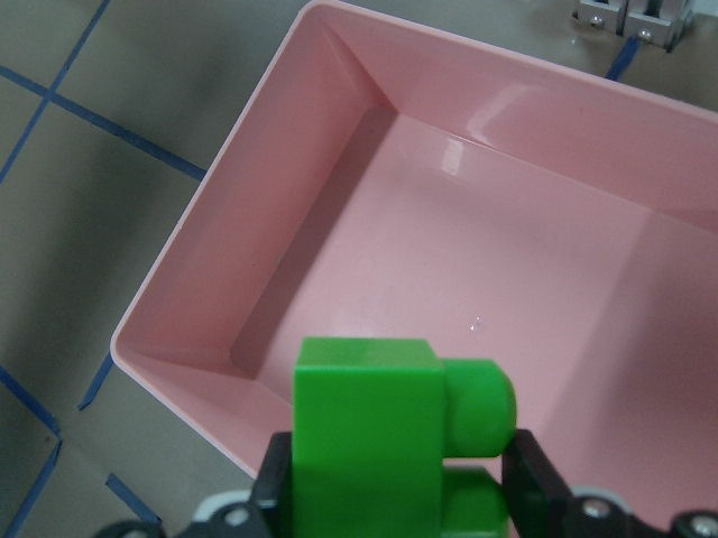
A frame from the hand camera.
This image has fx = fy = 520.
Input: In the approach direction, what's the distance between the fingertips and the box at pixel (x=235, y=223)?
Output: Approximately 183 millimeters.
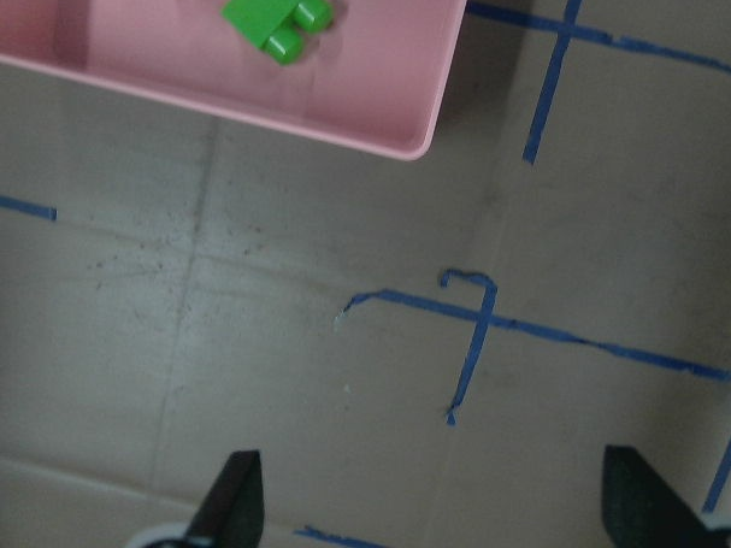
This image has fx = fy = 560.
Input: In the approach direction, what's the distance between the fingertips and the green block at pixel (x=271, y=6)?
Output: Approximately 264 millimeters.
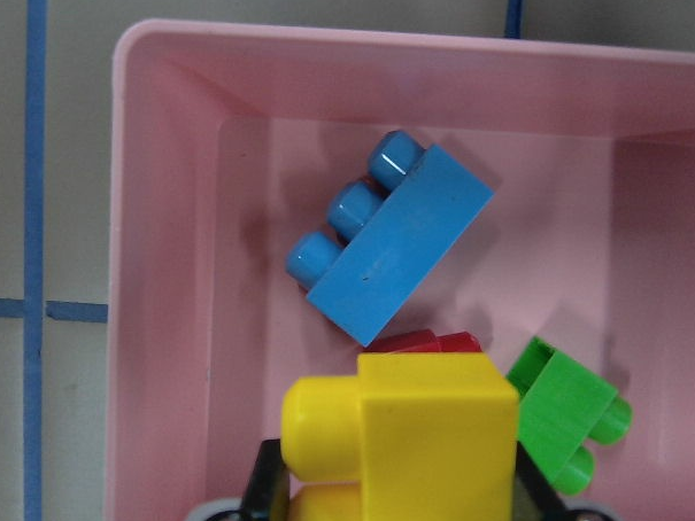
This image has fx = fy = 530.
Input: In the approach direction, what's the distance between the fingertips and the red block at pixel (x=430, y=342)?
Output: Approximately 101 millimeters.
